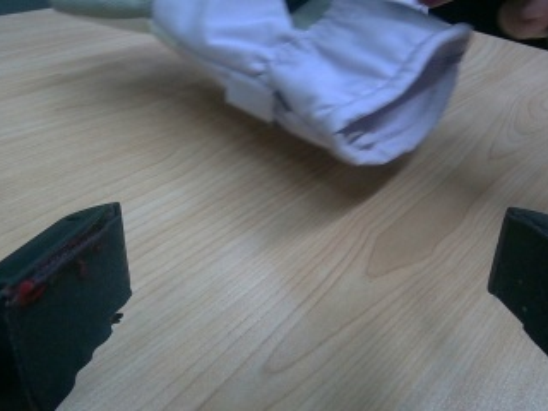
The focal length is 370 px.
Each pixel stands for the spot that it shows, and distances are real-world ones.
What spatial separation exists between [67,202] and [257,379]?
0.419 ft

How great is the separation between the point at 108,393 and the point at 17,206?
0.366ft

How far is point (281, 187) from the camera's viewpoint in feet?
0.65

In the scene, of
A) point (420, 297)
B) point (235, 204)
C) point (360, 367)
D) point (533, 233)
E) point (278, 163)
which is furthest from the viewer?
point (278, 163)

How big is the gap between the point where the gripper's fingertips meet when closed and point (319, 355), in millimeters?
48

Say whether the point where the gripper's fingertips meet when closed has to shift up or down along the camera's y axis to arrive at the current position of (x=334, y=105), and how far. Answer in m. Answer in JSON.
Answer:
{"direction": "up", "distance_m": 0.049}

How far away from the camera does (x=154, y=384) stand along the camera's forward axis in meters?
0.12

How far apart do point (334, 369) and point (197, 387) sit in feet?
0.15

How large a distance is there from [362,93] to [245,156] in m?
0.08

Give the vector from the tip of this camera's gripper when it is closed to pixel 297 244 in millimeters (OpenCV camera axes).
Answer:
(1, 10, 54)

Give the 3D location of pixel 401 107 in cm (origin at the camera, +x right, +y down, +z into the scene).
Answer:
(5.9, -4.6, 17.2)

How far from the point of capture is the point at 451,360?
5.10 inches

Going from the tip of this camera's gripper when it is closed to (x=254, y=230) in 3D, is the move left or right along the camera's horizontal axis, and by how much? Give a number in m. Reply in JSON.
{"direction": "left", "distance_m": 0.019}

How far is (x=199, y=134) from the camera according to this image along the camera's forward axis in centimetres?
23.4

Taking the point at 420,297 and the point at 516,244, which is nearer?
the point at 516,244

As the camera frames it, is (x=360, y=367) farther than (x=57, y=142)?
No

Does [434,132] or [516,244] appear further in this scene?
[434,132]

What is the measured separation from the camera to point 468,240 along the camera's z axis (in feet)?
0.57

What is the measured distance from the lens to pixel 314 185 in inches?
7.88

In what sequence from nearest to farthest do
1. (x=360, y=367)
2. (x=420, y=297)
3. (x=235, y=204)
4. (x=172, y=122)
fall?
(x=360, y=367)
(x=420, y=297)
(x=235, y=204)
(x=172, y=122)

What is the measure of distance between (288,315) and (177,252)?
5.6 centimetres

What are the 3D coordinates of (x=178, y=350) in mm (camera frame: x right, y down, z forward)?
(-33, 50, 129)

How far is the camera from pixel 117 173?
201 mm

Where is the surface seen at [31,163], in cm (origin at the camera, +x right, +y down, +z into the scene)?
(-13.4, -2.3, 20.5)

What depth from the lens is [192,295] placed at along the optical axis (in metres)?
0.15

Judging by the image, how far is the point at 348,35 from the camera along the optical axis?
16.7 cm
